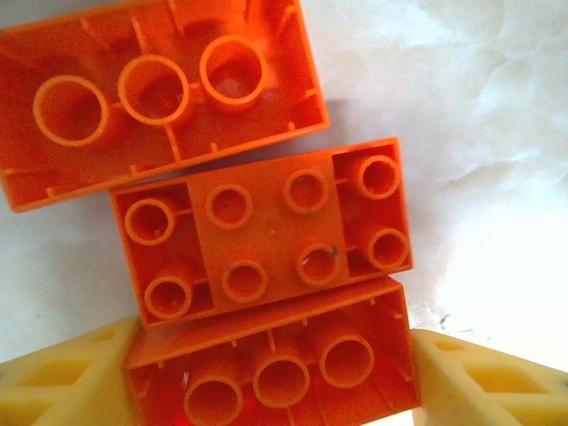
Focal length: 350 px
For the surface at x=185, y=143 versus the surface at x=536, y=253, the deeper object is the surface at x=536, y=253.
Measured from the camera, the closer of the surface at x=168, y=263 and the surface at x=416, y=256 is the surface at x=168, y=263.
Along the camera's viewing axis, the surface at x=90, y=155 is 85 mm out.
